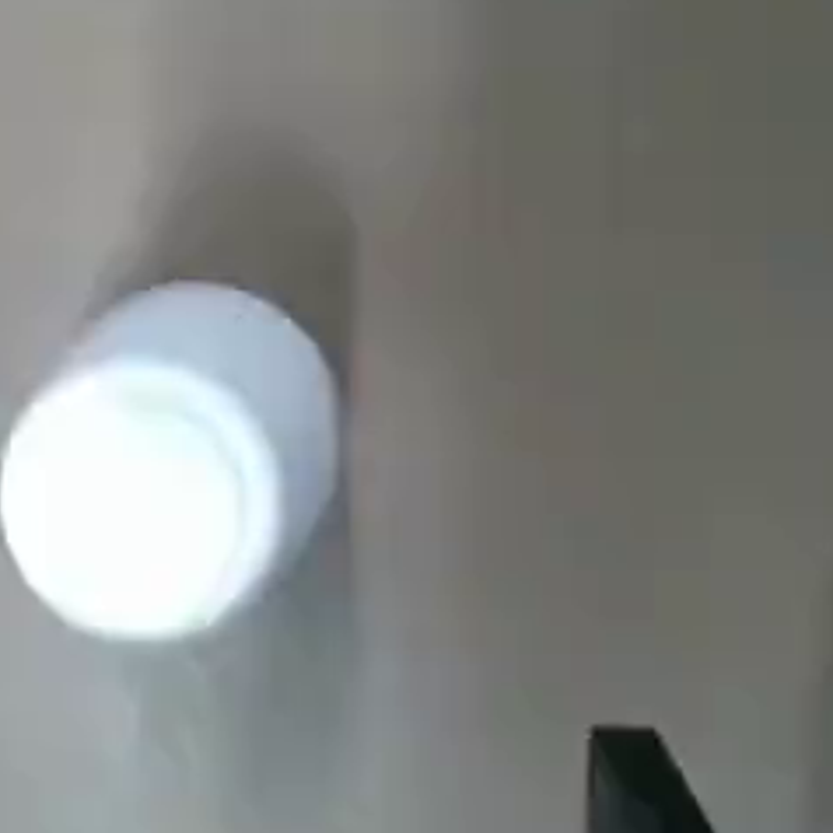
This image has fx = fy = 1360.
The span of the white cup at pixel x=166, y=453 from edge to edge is 5.9 centimetres.
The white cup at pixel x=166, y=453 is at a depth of 25.8 centimetres.
